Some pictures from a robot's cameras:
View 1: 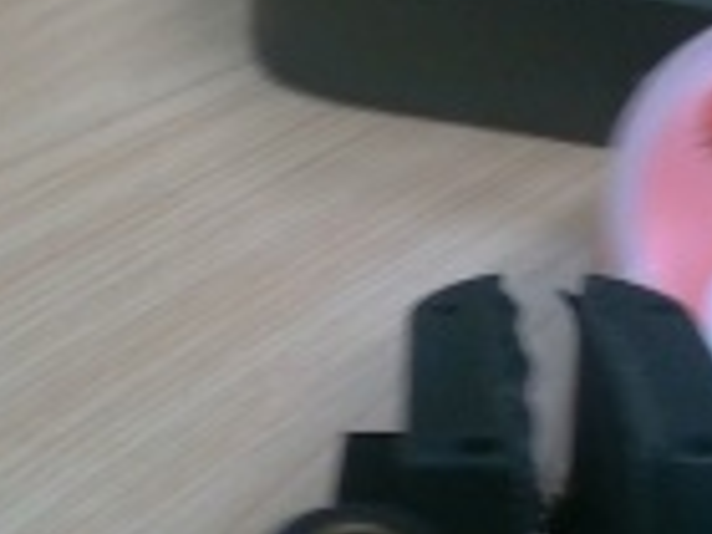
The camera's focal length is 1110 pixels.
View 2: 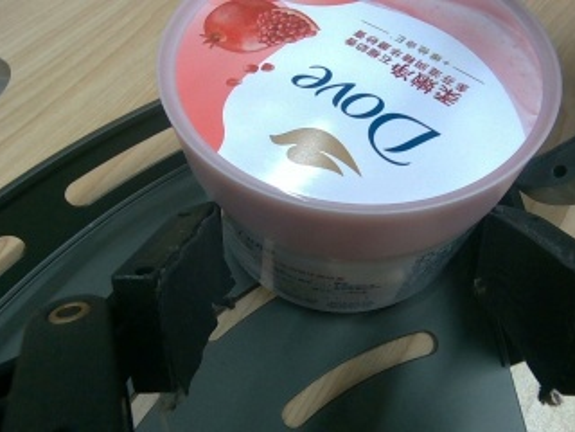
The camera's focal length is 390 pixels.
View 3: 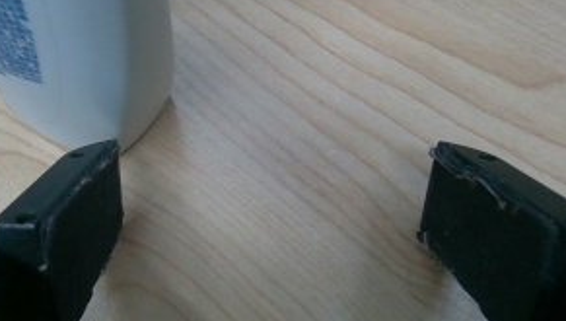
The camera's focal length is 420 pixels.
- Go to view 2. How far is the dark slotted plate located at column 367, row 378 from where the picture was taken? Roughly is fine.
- 13 centimeters
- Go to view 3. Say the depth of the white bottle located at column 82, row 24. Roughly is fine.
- 6 centimeters
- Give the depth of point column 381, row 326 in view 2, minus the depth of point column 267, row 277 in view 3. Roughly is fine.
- 3 centimeters
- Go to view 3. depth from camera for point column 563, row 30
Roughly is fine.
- 15 centimeters
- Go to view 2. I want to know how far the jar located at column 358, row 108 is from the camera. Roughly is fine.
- 7 centimeters
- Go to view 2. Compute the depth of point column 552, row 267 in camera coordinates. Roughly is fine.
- 7 centimeters
